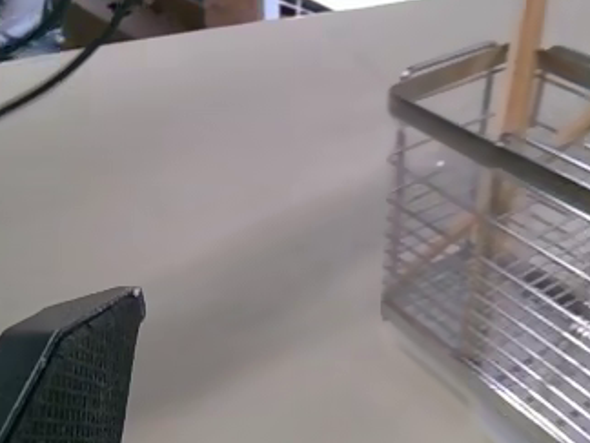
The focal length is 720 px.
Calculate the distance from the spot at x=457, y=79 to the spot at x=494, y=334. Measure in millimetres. 121 mm
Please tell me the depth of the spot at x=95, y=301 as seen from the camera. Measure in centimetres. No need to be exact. 10 cm
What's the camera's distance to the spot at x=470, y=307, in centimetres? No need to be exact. 34 cm
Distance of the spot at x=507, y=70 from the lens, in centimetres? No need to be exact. 34 cm
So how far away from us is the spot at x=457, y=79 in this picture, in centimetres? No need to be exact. 33 cm
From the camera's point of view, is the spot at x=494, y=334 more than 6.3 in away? yes
